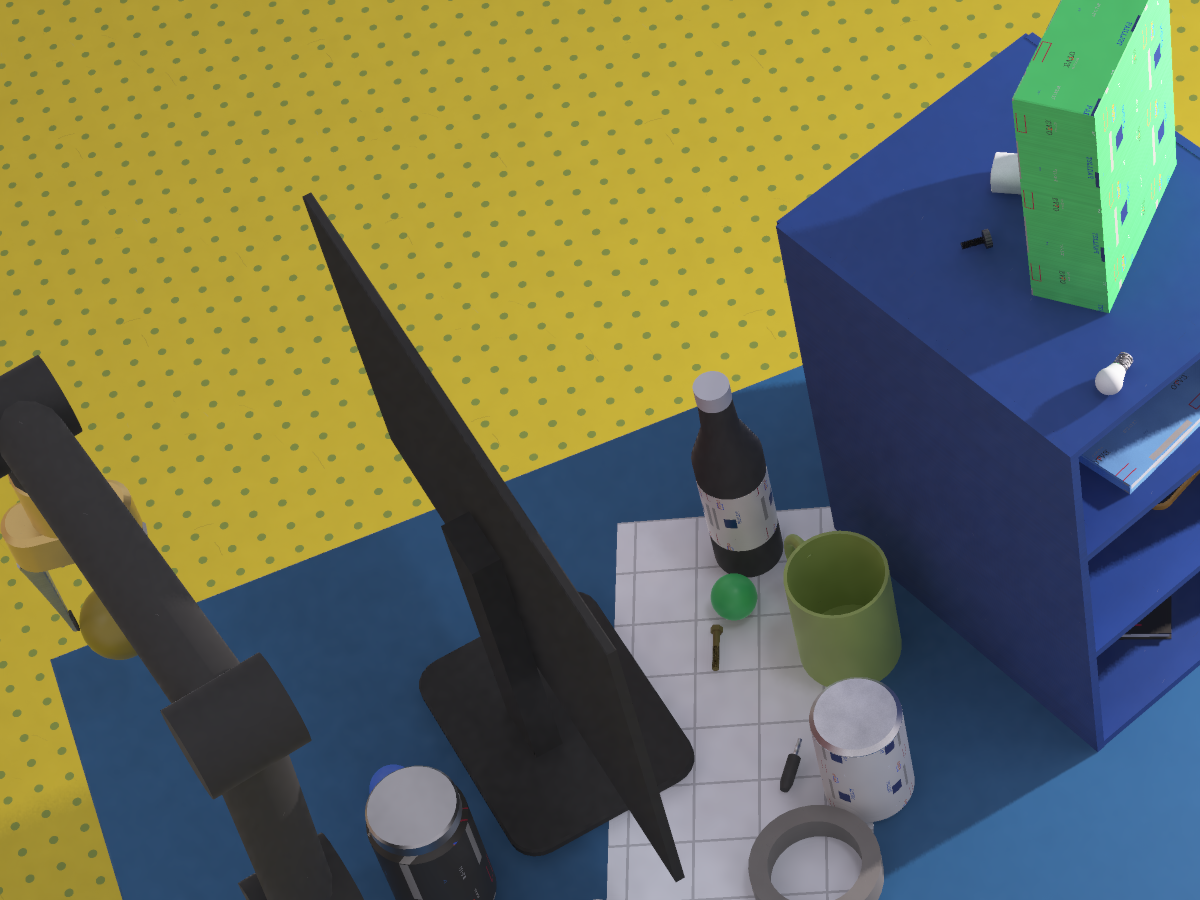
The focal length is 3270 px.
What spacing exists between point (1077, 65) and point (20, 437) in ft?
2.684

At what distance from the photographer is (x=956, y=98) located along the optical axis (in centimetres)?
254.9

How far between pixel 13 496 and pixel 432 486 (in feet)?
5.241

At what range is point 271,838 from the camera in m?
2.270

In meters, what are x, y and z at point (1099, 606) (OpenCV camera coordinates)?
(0.391, 0.123, 2.558)

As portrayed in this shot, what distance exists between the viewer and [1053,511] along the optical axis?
240.9cm

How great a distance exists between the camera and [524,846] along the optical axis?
266.7 cm

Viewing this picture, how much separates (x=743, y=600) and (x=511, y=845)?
28.5 centimetres

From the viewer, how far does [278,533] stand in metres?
4.062

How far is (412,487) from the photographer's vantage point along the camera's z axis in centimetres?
407.0

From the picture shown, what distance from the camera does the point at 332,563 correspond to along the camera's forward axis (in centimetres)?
288.6

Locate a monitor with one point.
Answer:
(516, 624)

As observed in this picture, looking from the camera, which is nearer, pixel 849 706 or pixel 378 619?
pixel 849 706

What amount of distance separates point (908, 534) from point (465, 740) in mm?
409

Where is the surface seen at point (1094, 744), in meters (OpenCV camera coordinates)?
(0.399, 0.238, 2.635)

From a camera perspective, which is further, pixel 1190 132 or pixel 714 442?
pixel 1190 132

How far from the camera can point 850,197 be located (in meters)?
2.506

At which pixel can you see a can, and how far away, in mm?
(862, 748), 2551 mm

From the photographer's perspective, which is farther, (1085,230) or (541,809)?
(541,809)
